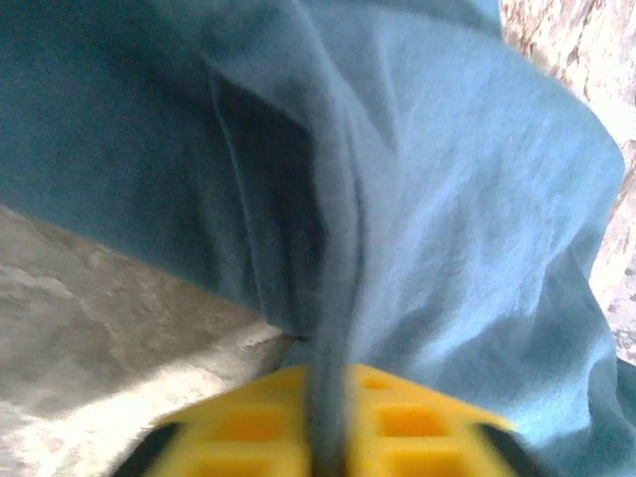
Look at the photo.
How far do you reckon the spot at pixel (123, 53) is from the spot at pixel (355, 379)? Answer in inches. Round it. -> ~3 in
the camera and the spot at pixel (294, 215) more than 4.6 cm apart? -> yes
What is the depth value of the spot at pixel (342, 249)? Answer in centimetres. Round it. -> ~10 cm
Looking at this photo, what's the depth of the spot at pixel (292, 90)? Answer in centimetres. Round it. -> ~8 cm
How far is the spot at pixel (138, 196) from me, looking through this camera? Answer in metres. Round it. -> ~0.07 m
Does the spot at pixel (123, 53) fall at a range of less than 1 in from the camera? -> no
